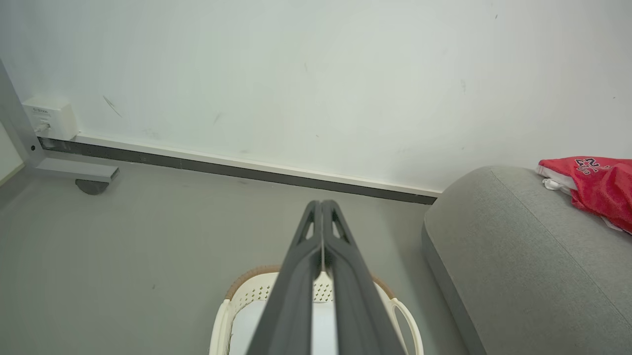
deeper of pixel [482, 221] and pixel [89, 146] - Pixel [89, 146].
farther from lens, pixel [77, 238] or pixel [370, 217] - Pixel [370, 217].
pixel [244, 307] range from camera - 43.6cm.
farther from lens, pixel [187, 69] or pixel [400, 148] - Pixel [400, 148].
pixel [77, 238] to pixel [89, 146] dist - 30.3cm.
